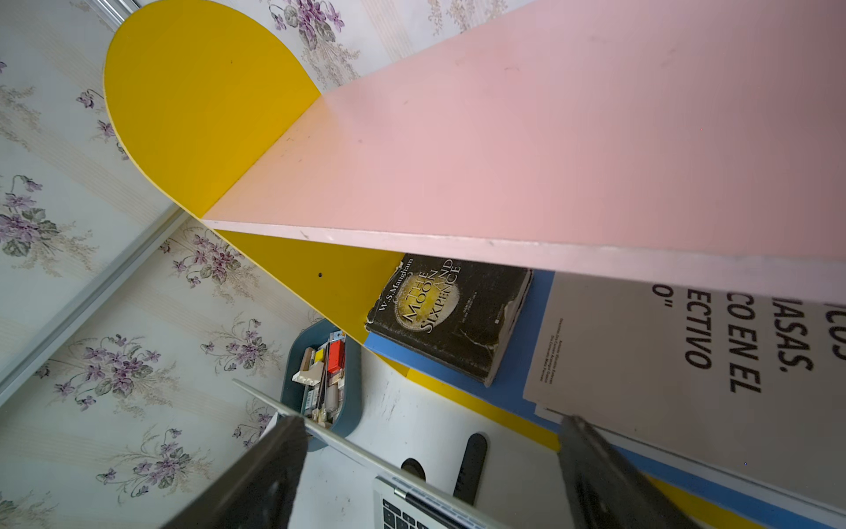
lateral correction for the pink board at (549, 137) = right
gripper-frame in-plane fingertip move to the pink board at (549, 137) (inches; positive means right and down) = (1.8, -3.0)
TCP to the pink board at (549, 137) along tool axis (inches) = 2.3
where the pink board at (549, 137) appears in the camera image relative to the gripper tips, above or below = above
